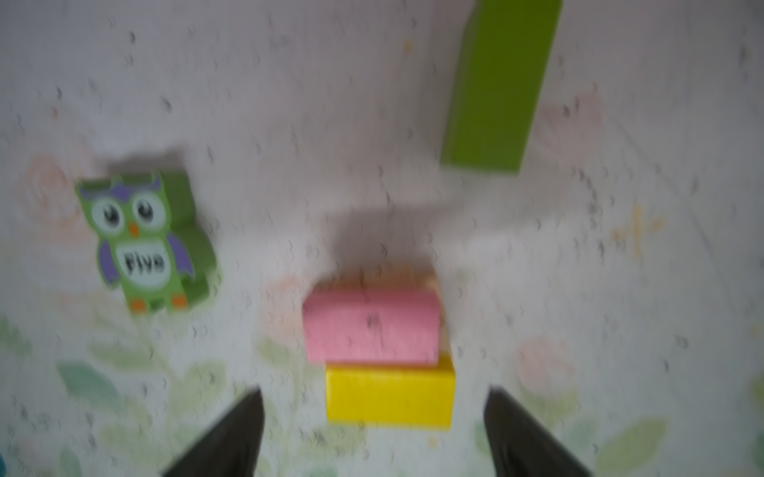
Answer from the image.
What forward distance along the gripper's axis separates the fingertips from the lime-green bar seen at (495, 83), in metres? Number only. 0.059
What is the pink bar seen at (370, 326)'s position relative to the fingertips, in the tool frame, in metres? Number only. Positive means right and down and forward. +0.000, -0.008, +0.029
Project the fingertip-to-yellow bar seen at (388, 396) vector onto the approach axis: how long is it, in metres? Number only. 0.022
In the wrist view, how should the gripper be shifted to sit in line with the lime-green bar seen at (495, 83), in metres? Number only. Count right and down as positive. +0.049, -0.096
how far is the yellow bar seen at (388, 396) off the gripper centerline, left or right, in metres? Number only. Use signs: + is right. +0.008
